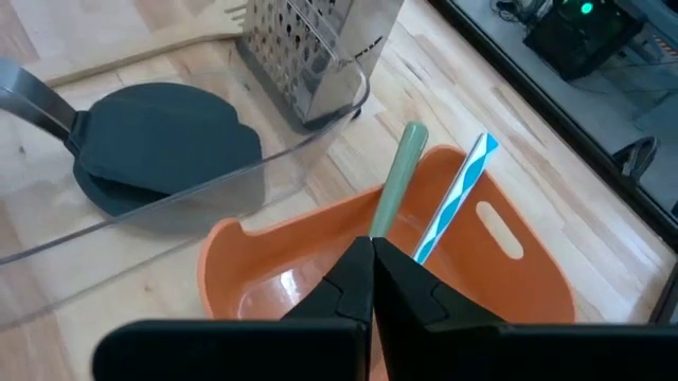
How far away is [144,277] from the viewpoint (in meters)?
0.22

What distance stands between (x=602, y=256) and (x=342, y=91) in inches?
12.98

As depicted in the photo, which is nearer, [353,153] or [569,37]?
[353,153]

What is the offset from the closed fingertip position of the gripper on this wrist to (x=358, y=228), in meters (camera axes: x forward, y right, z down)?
(0.163, 0.005, 0.010)

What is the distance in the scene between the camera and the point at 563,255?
0.35 m

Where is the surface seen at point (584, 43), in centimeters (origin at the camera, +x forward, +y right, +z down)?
(238.8, 171.4, -103.7)

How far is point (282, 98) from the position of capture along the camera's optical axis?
31.6 centimetres

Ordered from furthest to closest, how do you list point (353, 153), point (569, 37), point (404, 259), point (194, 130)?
point (569, 37)
point (353, 153)
point (194, 130)
point (404, 259)

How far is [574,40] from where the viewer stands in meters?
2.42

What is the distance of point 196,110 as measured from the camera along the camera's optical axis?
273 mm

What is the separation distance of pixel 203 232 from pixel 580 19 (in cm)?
302.4

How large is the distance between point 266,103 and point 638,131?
3.13 metres

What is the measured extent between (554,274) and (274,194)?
0.665 feet

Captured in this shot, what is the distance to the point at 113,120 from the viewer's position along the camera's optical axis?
22.5 centimetres

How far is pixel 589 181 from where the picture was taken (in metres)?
0.43

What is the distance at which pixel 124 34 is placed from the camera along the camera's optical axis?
1.005 feet

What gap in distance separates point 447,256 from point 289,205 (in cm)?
13.7

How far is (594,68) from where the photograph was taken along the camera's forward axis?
250.1 centimetres

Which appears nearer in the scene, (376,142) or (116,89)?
(116,89)

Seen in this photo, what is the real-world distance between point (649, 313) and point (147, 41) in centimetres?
55.3

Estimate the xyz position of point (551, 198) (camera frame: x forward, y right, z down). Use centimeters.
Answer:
(38.9, 24.1, 0.7)

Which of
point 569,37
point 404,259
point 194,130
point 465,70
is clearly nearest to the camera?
point 404,259

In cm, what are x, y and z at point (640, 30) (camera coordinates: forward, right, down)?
(219.0, 192.7, -103.7)

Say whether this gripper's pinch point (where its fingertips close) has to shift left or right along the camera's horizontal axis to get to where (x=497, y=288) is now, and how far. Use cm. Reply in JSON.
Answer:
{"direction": "right", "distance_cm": 10.9}

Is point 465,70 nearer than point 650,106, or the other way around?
point 465,70

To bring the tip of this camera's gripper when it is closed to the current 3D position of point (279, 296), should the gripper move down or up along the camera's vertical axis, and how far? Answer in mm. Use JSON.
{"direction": "down", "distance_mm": 53}

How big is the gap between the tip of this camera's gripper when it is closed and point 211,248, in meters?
0.09
